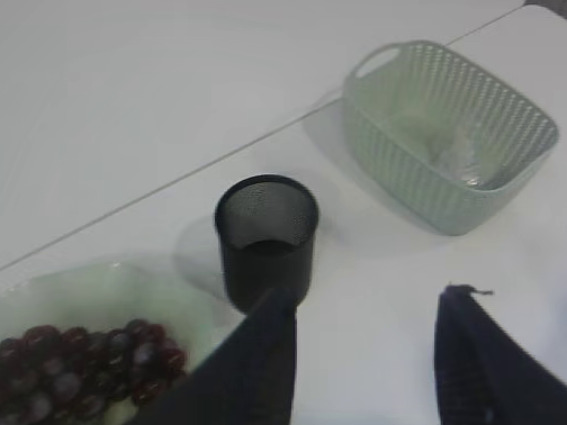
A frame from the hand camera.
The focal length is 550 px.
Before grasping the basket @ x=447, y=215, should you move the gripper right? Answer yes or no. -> Yes
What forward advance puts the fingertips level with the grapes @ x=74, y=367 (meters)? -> 0.202 m forward.
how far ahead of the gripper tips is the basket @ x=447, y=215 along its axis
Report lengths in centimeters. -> 39.2 cm from the fingertips.
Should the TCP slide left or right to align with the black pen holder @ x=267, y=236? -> Easy: left.
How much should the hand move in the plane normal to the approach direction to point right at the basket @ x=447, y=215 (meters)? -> To center the basket @ x=447, y=215 on the tool axis, the gripper moves 0.084 m right and 0.154 m down.
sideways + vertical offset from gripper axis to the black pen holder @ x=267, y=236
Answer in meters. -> The gripper should go 0.090 m left and 0.168 m down.
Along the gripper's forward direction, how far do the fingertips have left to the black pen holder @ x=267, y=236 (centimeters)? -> 37.1 cm along the approach axis.
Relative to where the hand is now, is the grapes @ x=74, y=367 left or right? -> Left, that's it.
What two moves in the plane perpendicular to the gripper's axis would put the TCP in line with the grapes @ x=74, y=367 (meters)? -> To line the gripper up with the grapes @ x=74, y=367 in its own frame, it should move 0.193 m left and 0.180 m down.
